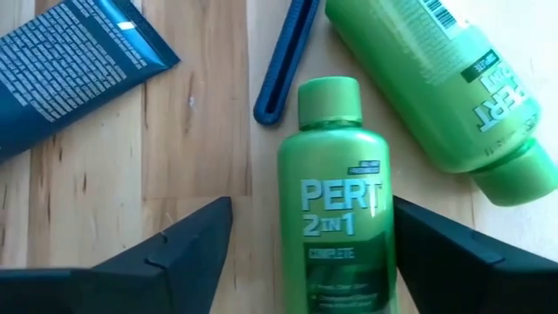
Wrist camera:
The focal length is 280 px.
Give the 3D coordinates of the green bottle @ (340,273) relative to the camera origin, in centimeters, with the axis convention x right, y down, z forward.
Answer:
(1.6, 3.4, 8.1)
